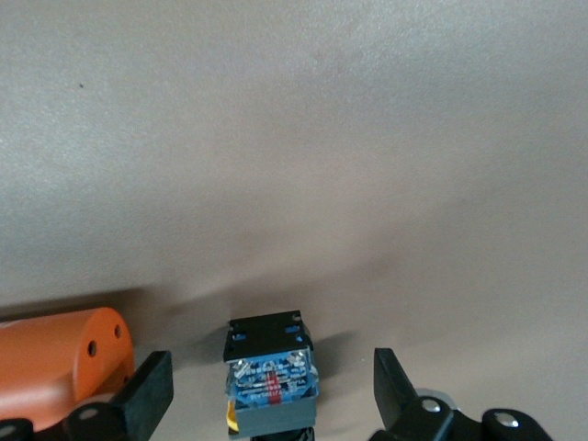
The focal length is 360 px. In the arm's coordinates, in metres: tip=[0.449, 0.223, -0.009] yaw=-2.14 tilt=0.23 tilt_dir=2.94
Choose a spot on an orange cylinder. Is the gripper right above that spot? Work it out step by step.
Orange cylinder: at (55, 354)
Spot straight below the gripper: (274, 359)
Error right in the picture ≈ -0.075 m
Error up in the picture ≈ 0.032 m
Picture right, in the arm's axes = (cos(yaw), sin(yaw)) = (cos(-2.14), sin(-2.14)) = (-0.539, -0.842)
Picture up, in the arm's axes = (-sin(yaw), cos(yaw)) = (0.842, -0.539)
Move = error right × picture right + error up × picture up = -0.075 × (-0.539, -0.842) + 0.032 × (0.842, -0.539) = (0.067, 0.046) m
New position = tip + move = (0.449, 0.223) + (0.067, 0.046) = (0.516, 0.269) m
Distance to move = √(0.067² + 0.046²) = 0.081 m
Lined up (within 0.02 m)? 0.081 ≥ 0.02, so no
